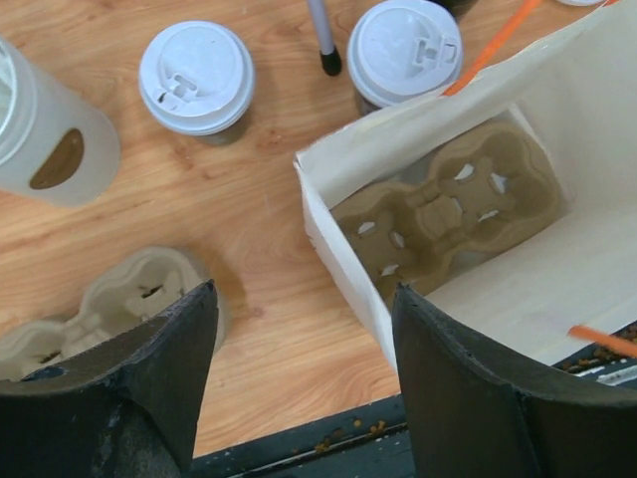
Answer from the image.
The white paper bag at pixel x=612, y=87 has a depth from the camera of 28.2 centimeters.
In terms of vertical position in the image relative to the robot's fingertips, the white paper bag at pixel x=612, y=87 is further up.
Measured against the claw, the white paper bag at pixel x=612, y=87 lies right.
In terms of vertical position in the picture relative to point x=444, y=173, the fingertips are further down.
